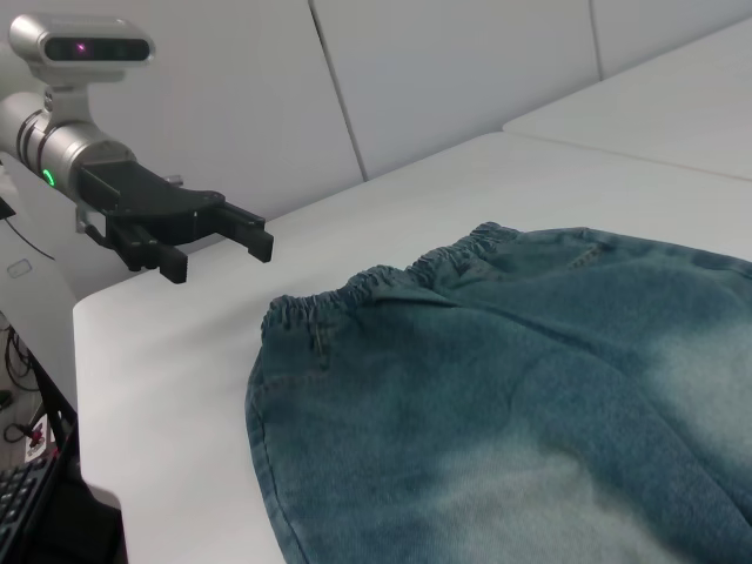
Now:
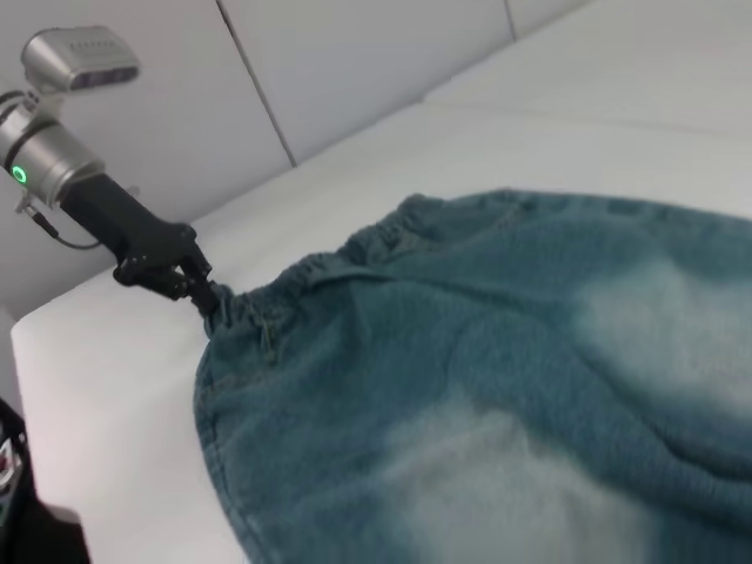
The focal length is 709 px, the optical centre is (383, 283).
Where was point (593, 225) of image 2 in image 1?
[677, 276]
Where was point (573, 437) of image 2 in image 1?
[643, 493]
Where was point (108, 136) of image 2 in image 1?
[193, 128]
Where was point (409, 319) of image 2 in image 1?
[475, 346]
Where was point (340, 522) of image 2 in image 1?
[386, 543]
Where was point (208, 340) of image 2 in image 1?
[263, 340]
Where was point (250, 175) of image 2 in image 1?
[322, 183]
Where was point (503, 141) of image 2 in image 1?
[584, 180]
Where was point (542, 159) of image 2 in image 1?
[624, 202]
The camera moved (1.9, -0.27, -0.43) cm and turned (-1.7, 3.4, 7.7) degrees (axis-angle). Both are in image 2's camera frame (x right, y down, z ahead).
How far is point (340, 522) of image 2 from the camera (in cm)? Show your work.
In image 1: (386, 543)
Lens distortion: small
With the camera's turn undone = (386, 543) rotated by (1.7, -3.4, -7.7) degrees = (377, 520)
Parallax in x = 377 - 340 = 37 px
Pixels from centre = 377 - 383 = -6 px
Depth = (focal length * move right - pixels from centre * move ahead) / parallax = (709 * 1.9 - (-6) * (-0.43)) / 37 = (1347.1 - 2.58) / 37 = 1344.52 / 37 = 36.3 cm
